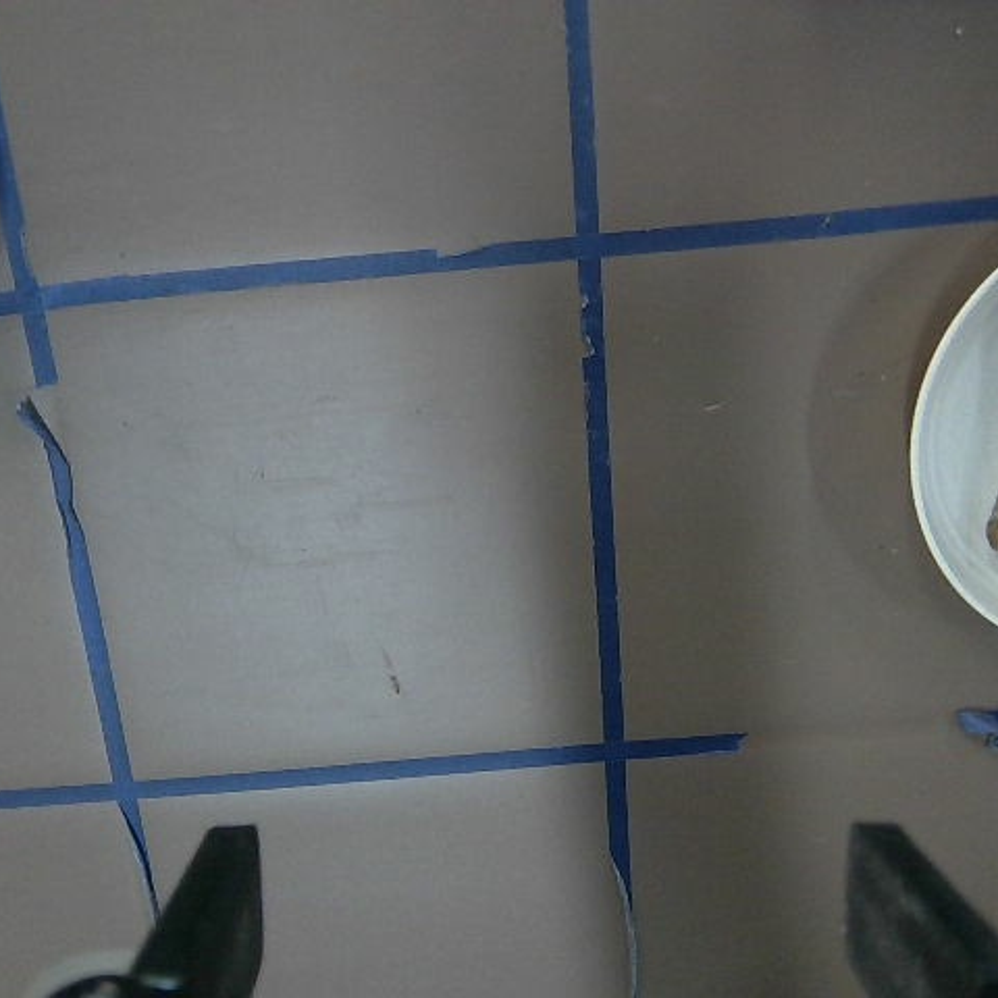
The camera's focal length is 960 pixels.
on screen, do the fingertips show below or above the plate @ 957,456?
Below

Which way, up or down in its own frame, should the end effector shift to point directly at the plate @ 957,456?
Up

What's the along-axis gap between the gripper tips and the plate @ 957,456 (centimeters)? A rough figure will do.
About 27 centimeters

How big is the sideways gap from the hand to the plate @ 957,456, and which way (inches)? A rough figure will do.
8 inches to the right

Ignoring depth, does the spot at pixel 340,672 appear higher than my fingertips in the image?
Yes

